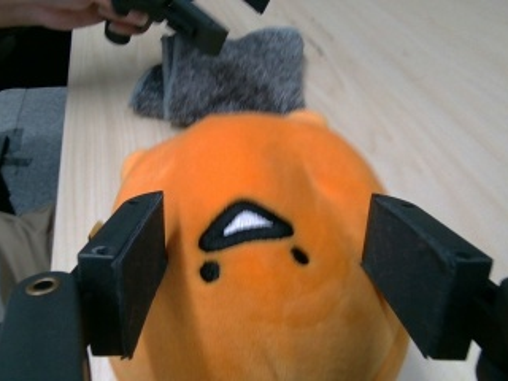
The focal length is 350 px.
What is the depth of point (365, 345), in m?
0.09
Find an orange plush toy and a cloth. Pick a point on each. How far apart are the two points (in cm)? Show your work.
Orange plush toy: pixel (270, 311), depth ≈ 8.9 cm
Cloth: pixel (246, 80), depth ≈ 28.4 cm
Offset across the image ≈ 12.2 cm
Depth offset = 28.4 - 8.9 = 19.5 cm
Total distance = sqrt(offset across the image^2 + depth offset^2) = sqrt(12.2^2 + 19.5^2) = 23.0 cm
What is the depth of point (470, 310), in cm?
6.7
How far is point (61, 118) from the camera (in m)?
1.43
